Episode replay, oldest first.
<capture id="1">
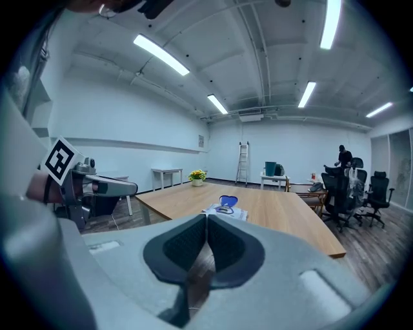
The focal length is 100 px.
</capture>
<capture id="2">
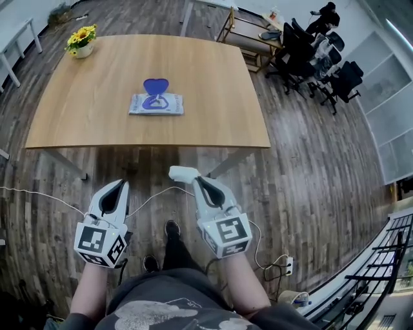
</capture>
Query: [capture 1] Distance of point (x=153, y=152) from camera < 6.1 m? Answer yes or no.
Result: yes
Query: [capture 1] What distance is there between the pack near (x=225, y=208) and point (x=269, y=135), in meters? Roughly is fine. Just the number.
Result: 4.3
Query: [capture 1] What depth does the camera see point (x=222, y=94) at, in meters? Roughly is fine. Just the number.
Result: 3.0
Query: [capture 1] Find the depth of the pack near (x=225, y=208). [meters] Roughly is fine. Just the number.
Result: 0.5
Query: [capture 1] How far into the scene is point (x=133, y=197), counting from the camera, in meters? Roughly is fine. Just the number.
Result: 2.2
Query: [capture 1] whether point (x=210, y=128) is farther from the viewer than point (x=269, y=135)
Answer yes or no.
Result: yes
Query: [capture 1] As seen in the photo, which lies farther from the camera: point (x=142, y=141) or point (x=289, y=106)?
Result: point (x=289, y=106)
